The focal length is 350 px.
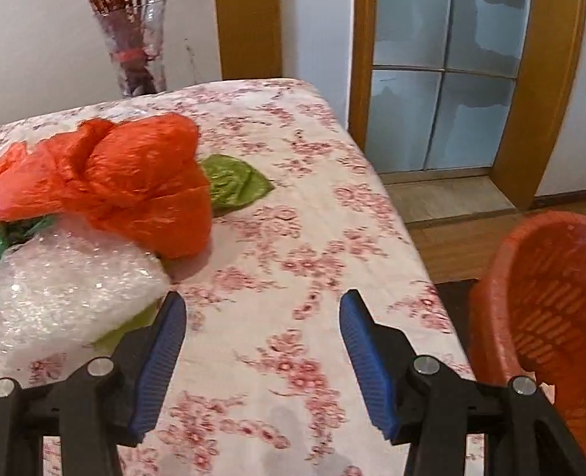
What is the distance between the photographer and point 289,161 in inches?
12.87

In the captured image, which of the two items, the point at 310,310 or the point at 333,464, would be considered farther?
the point at 310,310

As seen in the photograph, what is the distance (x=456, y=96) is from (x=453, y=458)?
1610 millimetres

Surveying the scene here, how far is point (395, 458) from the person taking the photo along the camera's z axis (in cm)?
14.0

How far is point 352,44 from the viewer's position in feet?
2.786

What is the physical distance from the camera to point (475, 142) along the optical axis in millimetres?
1531

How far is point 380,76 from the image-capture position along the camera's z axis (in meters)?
1.239

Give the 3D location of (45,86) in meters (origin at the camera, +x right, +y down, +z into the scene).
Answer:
(-0.703, -0.427, 0.749)

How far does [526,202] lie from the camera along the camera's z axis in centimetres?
145.4

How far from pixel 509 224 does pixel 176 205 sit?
1.649 metres

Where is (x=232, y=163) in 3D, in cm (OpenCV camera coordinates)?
(-5.2, -6.4, 29.7)

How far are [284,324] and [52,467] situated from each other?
15.6 cm

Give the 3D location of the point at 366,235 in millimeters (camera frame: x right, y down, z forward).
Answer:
(54, -2, 255)

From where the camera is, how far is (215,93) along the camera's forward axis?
1.497 ft

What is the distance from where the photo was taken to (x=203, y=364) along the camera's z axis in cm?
17.6

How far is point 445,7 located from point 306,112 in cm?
114.0

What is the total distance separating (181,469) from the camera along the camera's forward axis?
0.133m

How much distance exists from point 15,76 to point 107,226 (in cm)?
97.3

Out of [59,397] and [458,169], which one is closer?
[59,397]

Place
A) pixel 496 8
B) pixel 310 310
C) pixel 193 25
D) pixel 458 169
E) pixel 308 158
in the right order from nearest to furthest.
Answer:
pixel 310 310 → pixel 308 158 → pixel 193 25 → pixel 496 8 → pixel 458 169

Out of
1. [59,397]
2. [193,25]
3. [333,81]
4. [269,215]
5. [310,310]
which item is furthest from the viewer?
[333,81]

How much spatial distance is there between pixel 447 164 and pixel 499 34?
0.703 metres

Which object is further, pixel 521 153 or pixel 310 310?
pixel 521 153
